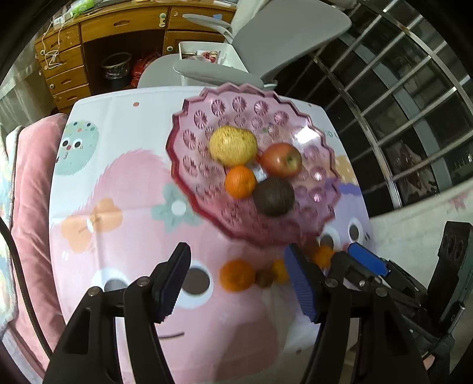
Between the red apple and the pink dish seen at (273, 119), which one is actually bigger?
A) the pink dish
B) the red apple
A
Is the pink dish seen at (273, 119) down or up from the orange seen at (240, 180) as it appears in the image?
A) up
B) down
A
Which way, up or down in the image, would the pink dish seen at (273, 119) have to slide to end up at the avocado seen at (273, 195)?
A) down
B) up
A
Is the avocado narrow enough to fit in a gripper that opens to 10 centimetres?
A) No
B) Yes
B
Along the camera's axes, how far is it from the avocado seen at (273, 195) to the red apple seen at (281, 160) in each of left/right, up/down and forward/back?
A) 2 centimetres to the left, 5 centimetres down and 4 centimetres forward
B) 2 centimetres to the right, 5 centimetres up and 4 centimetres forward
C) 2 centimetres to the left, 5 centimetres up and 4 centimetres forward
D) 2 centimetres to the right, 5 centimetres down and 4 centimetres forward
B
